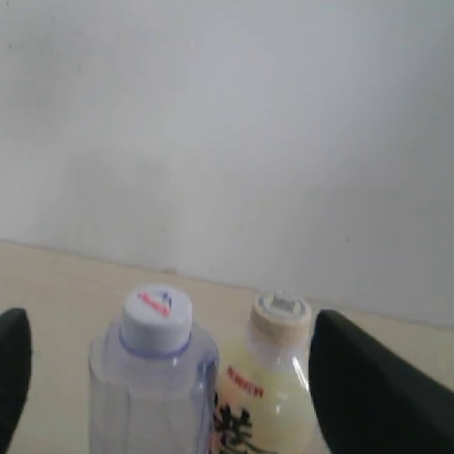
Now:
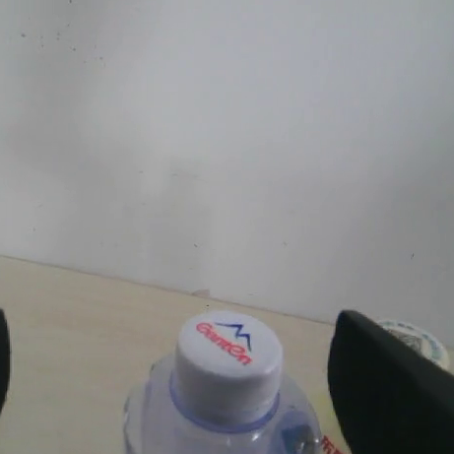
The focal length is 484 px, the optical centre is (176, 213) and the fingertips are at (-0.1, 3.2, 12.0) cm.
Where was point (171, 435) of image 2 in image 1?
[119, 363]
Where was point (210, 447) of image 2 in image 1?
[144, 368]
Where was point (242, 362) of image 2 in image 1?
[164, 317]
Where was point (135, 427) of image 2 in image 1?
[96, 360]
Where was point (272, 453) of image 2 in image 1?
[185, 370]
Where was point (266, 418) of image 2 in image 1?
[181, 349]
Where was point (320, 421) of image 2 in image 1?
[222, 353]
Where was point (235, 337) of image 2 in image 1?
[162, 301]
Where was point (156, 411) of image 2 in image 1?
[111, 349]
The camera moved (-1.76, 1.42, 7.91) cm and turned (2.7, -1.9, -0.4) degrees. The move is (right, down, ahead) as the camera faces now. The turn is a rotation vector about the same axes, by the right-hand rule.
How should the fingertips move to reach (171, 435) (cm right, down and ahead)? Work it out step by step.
Same point in image 1: (119, 363)
Lens distortion: small
With the camera's turn undone = (119, 363) rotated by (-2.7, 1.9, 0.4) degrees = (133, 387)
Shift in y = 387 - 435 = -48 px
Pixels from centre = 387 - 213 = 174 px
Depth = (focal length × move down - pixels from centre × move ahead) / shift = (484 × 1.42 - 174 × 7.91) / (-48) = (687.28 - 1376.34) / (-48) = -689.06 / (-48) = 14.4 cm
Right of the camera = (x - centre x) × depth / focal length = (171 - 176) × 14.4 / 484 = -0.1 cm
Down from the camera = (y - centre y) × depth / focal length = (435 - 213) × 14.4 / 484 = 6.6 cm
Offset = (right, down, depth) - fingertips = (-0.1, 6.6, 14.4) - (-0.1, 3.2, 12.0) = (0.0, 3.4, 2.4) cm
Between the fingers? no
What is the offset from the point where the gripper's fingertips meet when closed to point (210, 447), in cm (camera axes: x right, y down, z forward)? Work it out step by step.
Same point in image 1: (144, 368)
Lens distortion: small
With the camera's turn undone = (144, 368) rotated by (-2.7, 1.9, 0.4) degrees = (159, 393)
Shift in y = 393 - 447 = -54 px
Pixels from centre = 393 - 213 = 180 px
Depth = (focal length × move down - pixels from centre × move ahead) / shift = (484 × 1.42 - 180 × 7.91) / (-54) = (687.28 - 1423.8) / (-54) = -736.52 / (-54) = 13.6 cm
Right of the camera = (x - centre x) × depth / focal length = (210 - 176) × 13.6 / 484 = 1.0 cm
Down from the camera = (y - centre y) × depth / focal length = (447 - 213) × 13.6 / 484 = 6.6 cm
Offset = (right, down, depth) - fingertips = (1.0, 6.6, 13.6) - (-0.1, 3.2, 12.0) = (1.1, 3.4, 1.6) cm
Between the fingers? no
